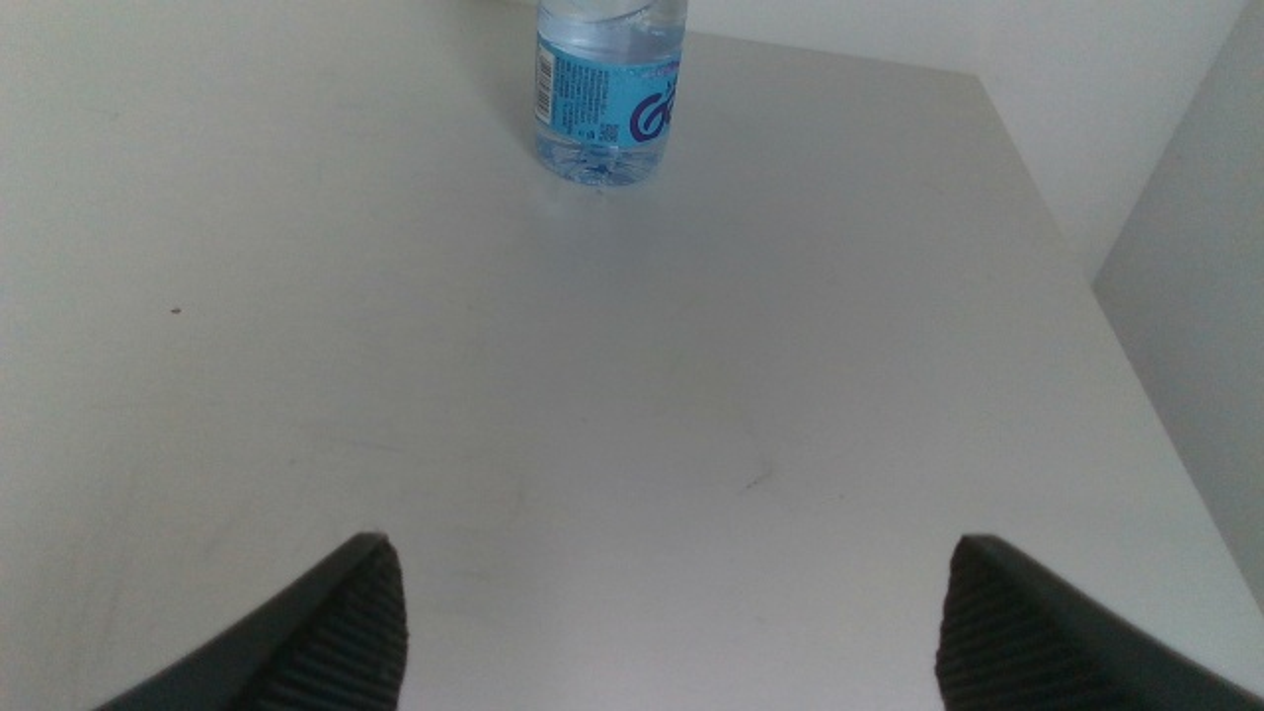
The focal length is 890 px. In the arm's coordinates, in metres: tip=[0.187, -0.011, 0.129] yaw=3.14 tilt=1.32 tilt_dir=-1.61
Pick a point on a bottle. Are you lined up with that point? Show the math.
Bottle: at (607, 50)
Going straight down, the gripper lands: below the picture
Gap right in the picture ≈ -0.014 m
Gap up in the picture ≈ 0.309 m
Picture right, in the arm's axes = (cos(yaw), sin(yaw)) = (cos(3.14), sin(3.14)) = (-1.000, 0.002)
Picture up, in the arm's axes = (-sin(yaw), cos(yaw)) = (-0.002, -1.000)
Move = gap right × picture right + gap up × picture up = -0.014 × (-1.000, 0.002) + 0.309 × (-0.002, -1.000) = (0.013, -0.309) m
Goal = tip + move = (0.187, -0.011) + (0.013, -0.309) = (0.200, -0.320) m
Length of the move = √(0.013² + (-0.309)²) = 0.309 m
Lined up (within 0.02 m)? 0.309 ≥ 0.02, so no
